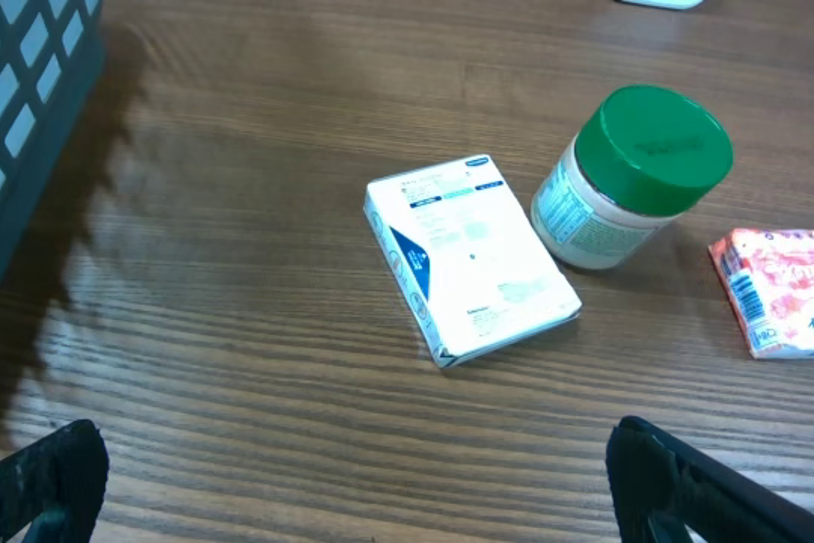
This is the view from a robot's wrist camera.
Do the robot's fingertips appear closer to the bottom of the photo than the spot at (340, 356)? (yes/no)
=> Yes
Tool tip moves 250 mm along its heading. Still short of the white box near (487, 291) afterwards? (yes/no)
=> No
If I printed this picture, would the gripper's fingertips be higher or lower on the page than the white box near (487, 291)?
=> Lower
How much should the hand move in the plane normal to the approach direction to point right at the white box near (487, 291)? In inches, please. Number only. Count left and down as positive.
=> (-2.6, 1.9)
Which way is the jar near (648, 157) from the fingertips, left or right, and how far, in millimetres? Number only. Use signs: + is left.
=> -135
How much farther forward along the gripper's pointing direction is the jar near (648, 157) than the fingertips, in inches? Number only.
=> 6.1
